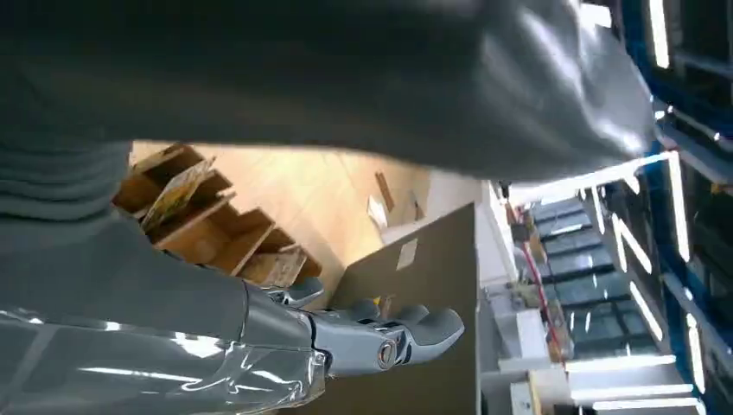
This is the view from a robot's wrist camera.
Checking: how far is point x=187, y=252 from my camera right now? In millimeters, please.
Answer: 331 millimeters
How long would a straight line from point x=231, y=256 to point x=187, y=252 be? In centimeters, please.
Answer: 4.2 centimeters
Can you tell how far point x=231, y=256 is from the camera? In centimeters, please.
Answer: 32.6 centimeters
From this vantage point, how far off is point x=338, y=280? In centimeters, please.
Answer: 66.6 centimeters
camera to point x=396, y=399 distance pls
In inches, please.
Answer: 12.6 inches
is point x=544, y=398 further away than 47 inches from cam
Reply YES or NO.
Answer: YES
